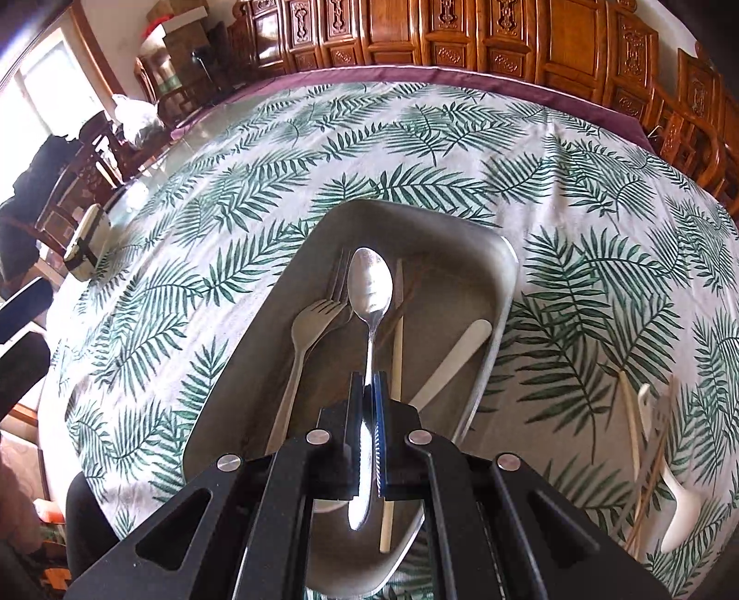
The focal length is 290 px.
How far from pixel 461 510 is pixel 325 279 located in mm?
167

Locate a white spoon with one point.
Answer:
[683,517]

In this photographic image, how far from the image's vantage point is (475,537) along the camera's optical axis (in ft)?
0.141

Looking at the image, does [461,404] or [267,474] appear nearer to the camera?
[267,474]

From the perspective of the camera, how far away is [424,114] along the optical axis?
330 millimetres

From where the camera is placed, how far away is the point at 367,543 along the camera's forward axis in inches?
4.99

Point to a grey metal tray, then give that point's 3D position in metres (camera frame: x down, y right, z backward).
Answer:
(501, 270), at (-0.024, 0.078, -0.151)

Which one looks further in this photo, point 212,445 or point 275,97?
point 275,97

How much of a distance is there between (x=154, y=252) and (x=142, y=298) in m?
0.074

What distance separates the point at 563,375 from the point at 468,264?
3.91 inches

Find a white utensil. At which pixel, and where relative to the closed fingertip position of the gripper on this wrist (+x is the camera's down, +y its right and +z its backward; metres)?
(455,358), offset (-0.008, 0.052, -0.036)

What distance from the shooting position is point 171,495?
0.499ft

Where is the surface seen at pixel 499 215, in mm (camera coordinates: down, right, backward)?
(-84, 114, -220)

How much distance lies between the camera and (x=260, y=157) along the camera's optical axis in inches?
13.67

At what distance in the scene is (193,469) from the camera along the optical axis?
0.386 feet

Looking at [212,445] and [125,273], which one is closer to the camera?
[212,445]

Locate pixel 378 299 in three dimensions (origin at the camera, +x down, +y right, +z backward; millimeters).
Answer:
(-6, 5, -151)

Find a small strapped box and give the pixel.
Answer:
(86, 247)

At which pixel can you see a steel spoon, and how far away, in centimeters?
[370, 286], 15.4 centimeters

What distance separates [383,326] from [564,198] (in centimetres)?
22.5

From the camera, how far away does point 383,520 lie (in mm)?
127

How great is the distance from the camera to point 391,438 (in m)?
0.081

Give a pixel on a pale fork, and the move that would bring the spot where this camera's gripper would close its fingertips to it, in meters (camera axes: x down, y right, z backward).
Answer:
[307,330], offset (-0.025, -0.039, -0.047)
